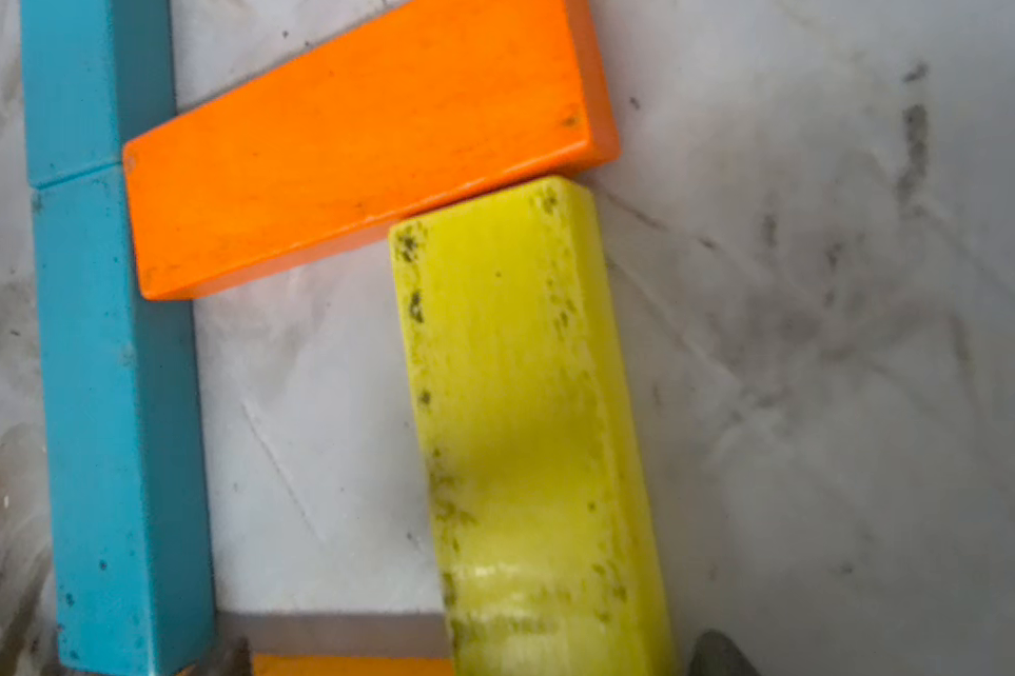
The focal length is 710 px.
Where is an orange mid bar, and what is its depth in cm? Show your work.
Pixel: (454, 100)
Edges: (331, 42), (392, 224)
Span in the image = sqrt((392 - 331)^2 + (224 - 42)^2) = 192 px
Physical span: about 2.9 cm
Distance = focal length * physical span / span in the image = 710 * 2.9 / 192 = 10.7 cm
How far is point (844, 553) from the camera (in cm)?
8.9
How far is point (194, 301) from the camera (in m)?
0.144
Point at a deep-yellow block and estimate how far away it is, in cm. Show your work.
Pixel: (518, 376)
Edges: (441, 569), (653, 537)
Span in the image = sqrt((653 - 441)^2 + (569 - 537)^2) = 214 px
Physical span: about 2.9 cm
Distance = focal length * physical span / span in the image = 710 * 2.9 / 214 = 9.6 cm
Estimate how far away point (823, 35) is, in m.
0.091
